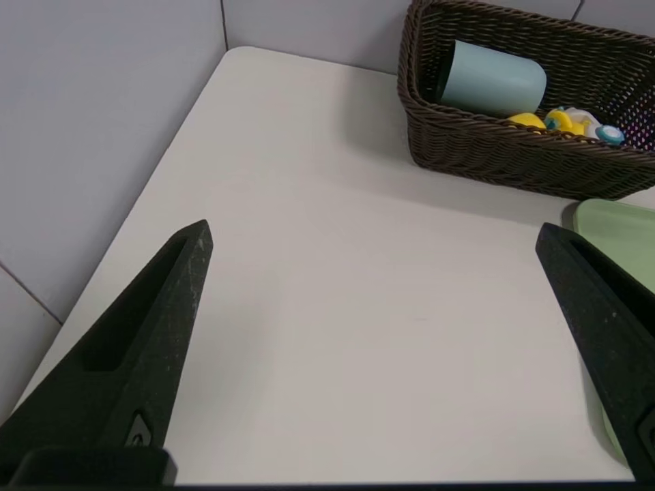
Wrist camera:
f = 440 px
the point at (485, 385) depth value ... 344 mm
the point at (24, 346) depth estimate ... 332 mm
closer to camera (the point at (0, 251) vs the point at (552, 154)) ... The point at (0, 251)
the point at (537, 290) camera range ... 399 mm
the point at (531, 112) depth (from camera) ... 474 mm
